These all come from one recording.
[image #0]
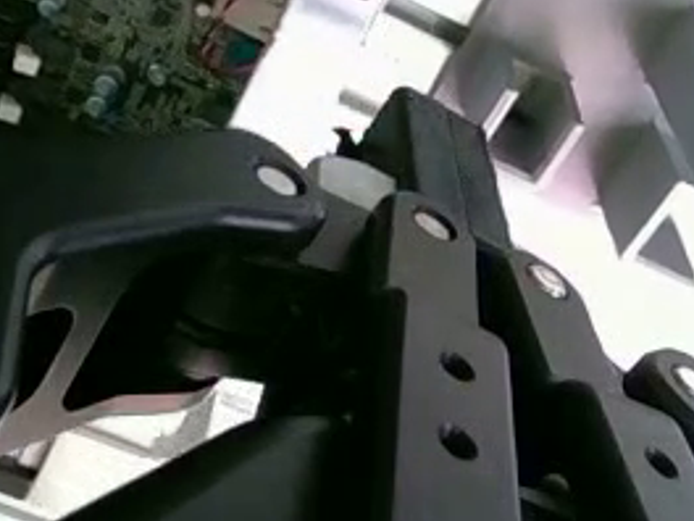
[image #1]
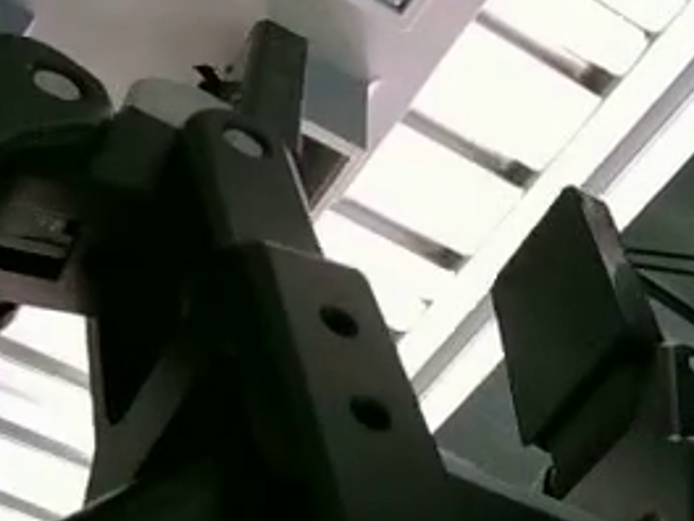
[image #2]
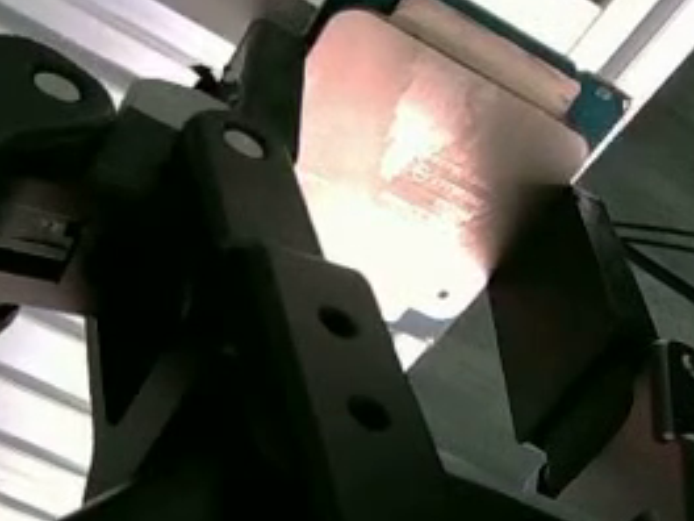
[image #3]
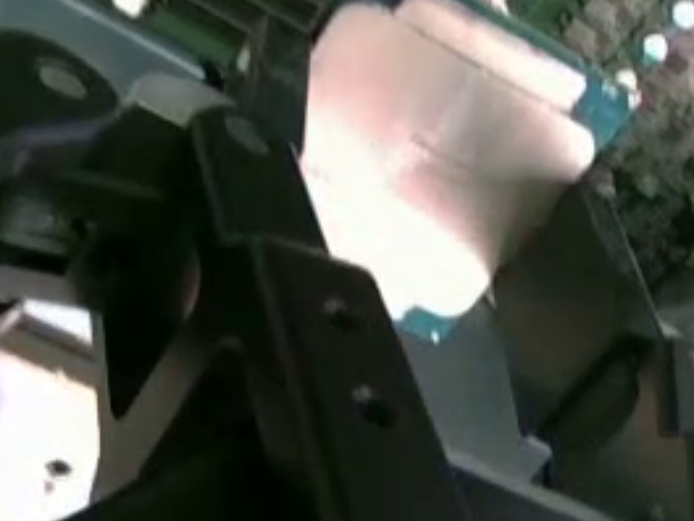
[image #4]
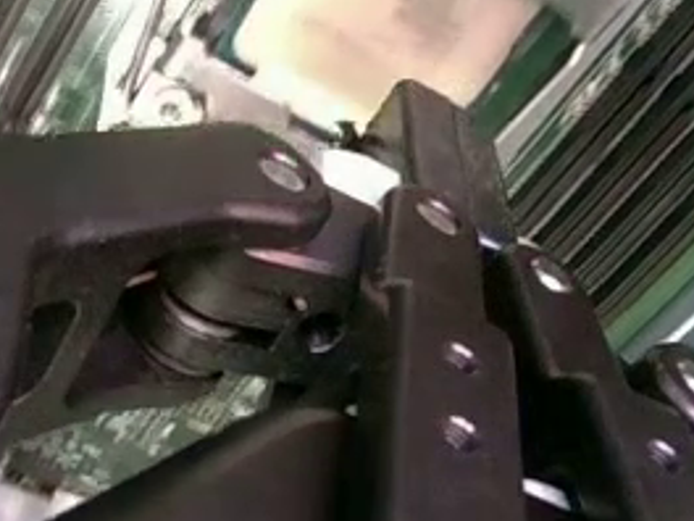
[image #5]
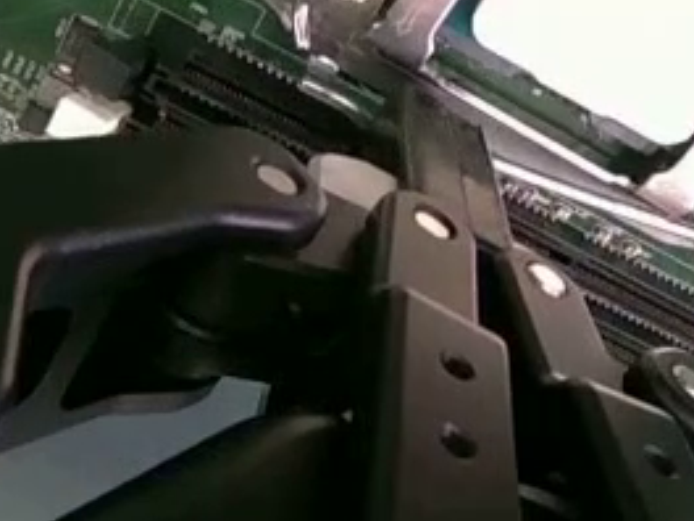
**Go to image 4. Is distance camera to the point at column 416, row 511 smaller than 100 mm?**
Yes

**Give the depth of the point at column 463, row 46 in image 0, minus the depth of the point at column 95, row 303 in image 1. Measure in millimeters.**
261 mm

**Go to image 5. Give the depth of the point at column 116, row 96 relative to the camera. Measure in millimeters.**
143 mm

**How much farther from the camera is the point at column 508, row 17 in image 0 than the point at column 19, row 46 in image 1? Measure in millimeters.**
255 mm

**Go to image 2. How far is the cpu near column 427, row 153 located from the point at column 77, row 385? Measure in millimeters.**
357 mm

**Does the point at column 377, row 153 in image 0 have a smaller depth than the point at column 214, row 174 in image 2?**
No

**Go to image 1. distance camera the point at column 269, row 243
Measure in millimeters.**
94 mm

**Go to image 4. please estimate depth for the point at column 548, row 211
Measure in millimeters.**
210 mm

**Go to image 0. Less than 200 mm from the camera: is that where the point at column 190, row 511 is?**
Yes

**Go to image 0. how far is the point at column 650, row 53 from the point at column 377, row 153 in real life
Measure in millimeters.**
250 mm

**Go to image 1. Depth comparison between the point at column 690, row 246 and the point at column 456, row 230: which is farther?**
The point at column 690, row 246

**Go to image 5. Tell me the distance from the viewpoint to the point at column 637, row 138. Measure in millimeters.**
157 mm

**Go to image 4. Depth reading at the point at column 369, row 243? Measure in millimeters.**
118 mm

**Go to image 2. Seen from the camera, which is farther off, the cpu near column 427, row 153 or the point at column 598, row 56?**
The point at column 598, row 56

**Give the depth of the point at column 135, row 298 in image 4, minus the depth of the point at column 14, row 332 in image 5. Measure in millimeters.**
34 mm

